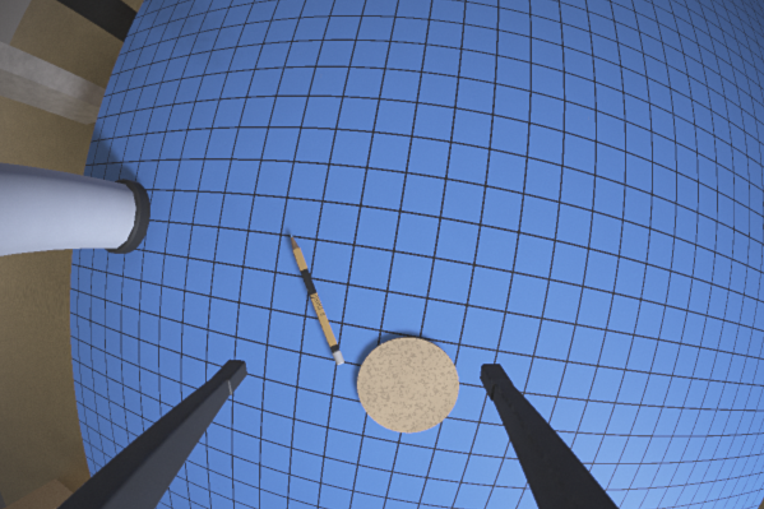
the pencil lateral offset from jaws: 5 cm left
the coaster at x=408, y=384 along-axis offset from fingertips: 16 cm
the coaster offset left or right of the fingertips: 3 cm right
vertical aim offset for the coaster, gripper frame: 9 cm down
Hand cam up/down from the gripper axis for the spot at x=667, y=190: up
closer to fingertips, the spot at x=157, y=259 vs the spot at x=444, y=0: the spot at x=157, y=259
